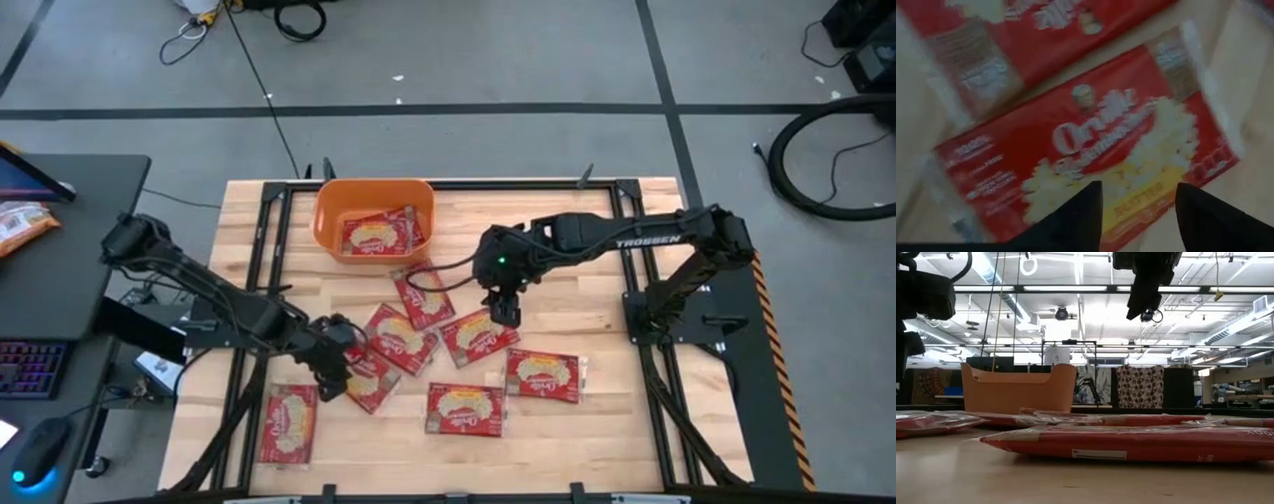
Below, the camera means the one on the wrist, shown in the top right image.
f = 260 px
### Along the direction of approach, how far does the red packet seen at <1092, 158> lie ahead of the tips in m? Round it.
0.04 metres

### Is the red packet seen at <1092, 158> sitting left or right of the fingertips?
Left

